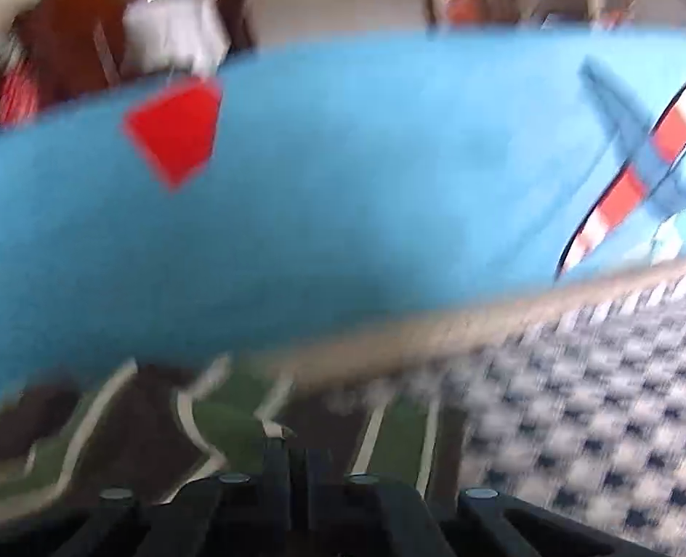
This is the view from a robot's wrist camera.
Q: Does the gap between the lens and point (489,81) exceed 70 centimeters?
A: No
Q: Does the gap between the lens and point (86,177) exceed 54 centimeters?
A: No
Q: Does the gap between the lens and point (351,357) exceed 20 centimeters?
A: Yes
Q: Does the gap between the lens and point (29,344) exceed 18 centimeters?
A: Yes
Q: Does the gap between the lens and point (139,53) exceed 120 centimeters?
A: Yes
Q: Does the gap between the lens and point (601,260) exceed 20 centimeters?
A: Yes
